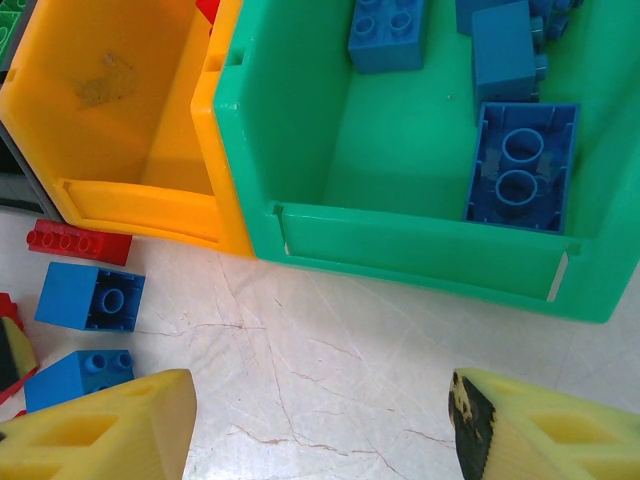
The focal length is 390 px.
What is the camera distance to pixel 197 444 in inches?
7.32

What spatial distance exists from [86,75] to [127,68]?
1.00 inches

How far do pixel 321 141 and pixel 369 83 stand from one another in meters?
0.044

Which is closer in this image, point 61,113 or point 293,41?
point 293,41

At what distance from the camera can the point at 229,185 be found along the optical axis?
0.141 meters

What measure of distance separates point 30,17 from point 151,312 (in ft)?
0.500

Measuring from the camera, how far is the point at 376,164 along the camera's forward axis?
0.181 m

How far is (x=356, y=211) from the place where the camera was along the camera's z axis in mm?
132

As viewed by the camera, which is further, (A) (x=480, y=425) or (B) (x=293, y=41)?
(B) (x=293, y=41)

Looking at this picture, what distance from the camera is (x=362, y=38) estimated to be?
0.581 ft

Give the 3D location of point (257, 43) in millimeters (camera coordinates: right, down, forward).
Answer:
(-18, -62, 123)

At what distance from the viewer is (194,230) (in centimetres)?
17.1

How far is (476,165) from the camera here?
0.463 ft

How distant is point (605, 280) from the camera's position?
107 millimetres

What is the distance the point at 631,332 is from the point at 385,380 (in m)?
0.088

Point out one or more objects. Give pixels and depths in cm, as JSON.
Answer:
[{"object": "red brick", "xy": [79, 242], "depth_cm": 21.8}, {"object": "orange bin", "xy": [130, 195], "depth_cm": 17.5}, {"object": "green container", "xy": [400, 244], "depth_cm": 12.9}]

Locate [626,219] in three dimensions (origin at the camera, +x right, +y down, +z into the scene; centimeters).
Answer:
(7.8, -0.5, 9.7)

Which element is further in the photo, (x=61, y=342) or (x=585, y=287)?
(x=61, y=342)
